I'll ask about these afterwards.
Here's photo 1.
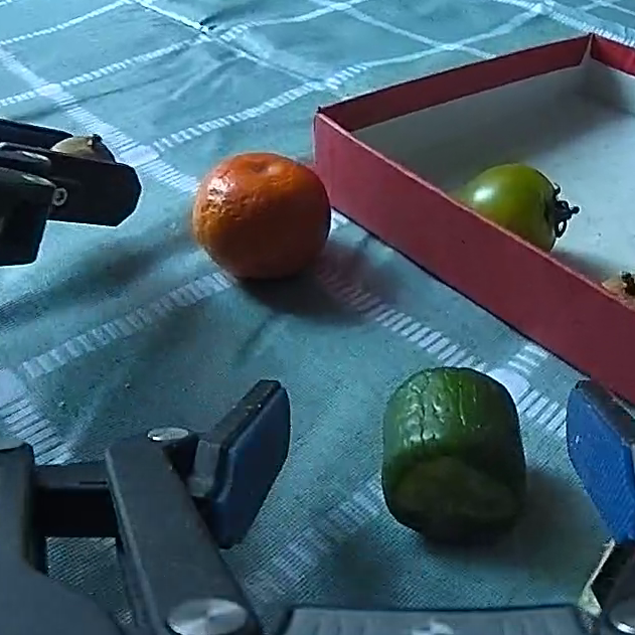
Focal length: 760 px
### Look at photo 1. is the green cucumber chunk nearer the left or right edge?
right

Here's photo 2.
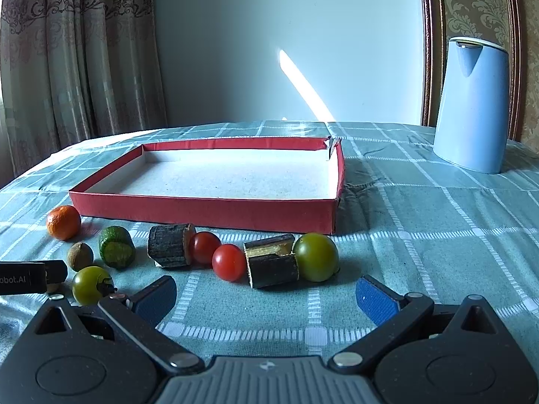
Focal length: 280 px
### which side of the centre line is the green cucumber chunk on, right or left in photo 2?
left

